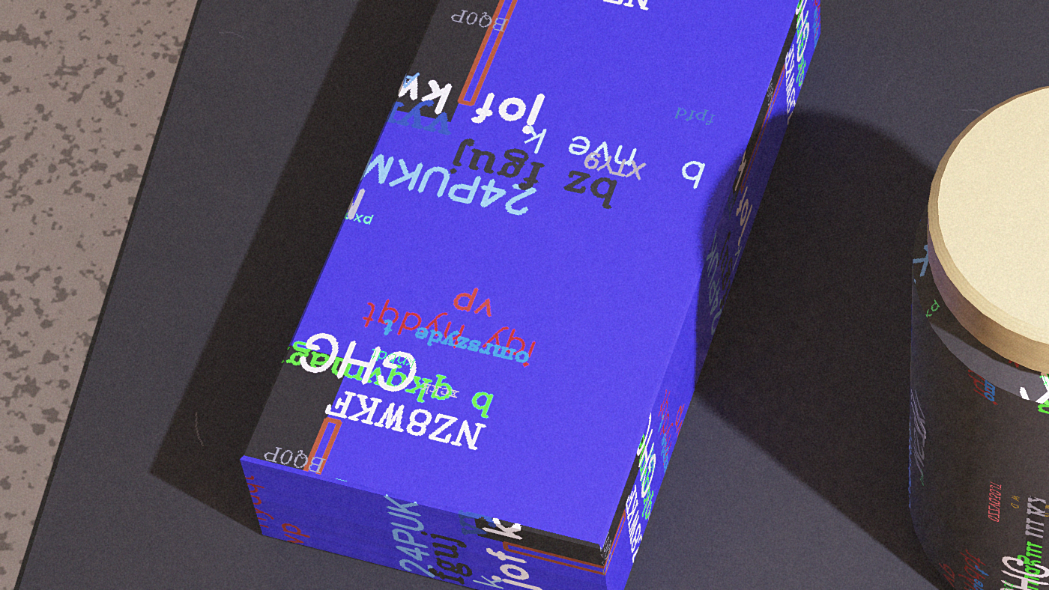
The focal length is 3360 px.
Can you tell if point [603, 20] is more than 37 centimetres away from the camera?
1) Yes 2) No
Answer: 1
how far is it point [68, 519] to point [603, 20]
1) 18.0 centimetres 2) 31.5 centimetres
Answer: 1
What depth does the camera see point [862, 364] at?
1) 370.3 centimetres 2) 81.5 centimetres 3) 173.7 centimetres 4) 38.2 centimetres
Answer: 2
